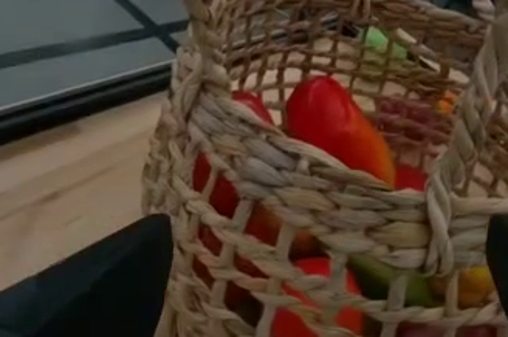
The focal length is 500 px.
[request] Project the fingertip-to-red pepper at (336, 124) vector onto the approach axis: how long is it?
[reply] approx. 24.7 centimeters
